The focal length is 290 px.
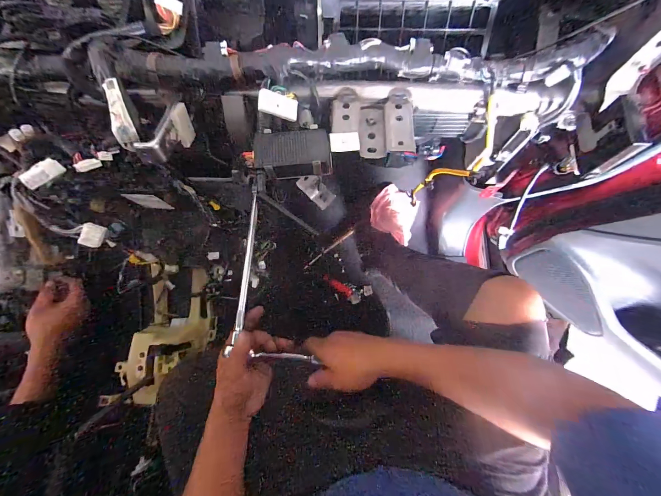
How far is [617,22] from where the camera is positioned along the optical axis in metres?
0.326

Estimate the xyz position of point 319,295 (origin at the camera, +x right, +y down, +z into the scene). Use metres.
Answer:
(-0.033, 0.141, 0.858)

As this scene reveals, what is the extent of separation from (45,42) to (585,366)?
1.408m

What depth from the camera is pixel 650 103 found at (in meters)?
0.350

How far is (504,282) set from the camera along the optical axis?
0.454 metres

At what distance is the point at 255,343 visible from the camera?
425mm

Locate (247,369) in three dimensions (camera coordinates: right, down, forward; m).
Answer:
(-0.119, 0.174, 0.417)

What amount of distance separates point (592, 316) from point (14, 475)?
112.8 centimetres

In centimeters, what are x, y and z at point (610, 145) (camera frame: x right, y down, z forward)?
(33.0, -12.1, 34.4)

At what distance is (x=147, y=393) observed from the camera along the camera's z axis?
1.721ft

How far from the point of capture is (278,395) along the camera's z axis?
1.431 ft

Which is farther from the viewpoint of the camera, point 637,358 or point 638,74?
point 637,358

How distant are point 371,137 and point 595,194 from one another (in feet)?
1.562

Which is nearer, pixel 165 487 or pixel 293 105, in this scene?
pixel 293 105

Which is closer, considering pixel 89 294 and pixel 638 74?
pixel 638 74

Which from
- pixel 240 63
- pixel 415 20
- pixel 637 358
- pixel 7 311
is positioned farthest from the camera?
pixel 637 358

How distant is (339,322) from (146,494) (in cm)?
52.3

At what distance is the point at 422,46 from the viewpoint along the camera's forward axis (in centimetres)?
36.4

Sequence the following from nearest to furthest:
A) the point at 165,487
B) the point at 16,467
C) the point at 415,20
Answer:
the point at 415,20
the point at 16,467
the point at 165,487

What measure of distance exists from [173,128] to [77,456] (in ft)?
1.763

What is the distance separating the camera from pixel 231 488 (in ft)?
1.206

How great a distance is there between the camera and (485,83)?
0.362 meters

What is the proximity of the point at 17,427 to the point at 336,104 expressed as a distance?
694mm
